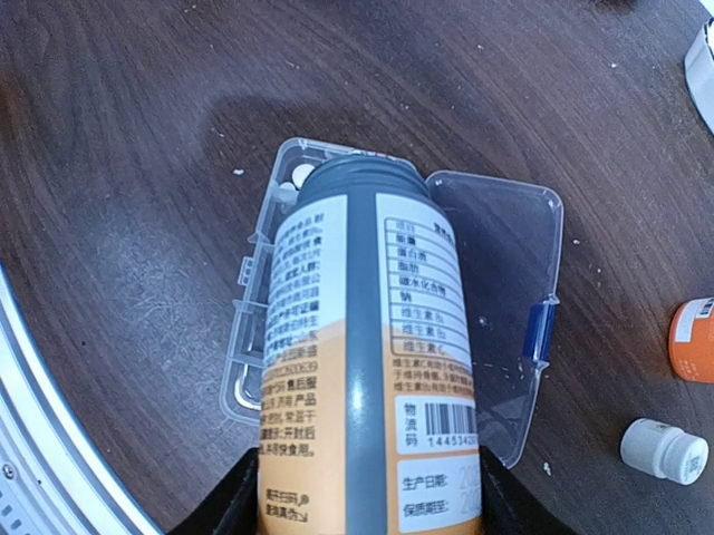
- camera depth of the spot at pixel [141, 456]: 153 mm
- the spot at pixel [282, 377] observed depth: 73 mm
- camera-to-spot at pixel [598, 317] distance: 180 mm
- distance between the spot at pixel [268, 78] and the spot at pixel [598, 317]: 224 mm
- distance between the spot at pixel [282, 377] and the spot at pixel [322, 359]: 10 mm
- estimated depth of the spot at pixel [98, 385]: 156 mm
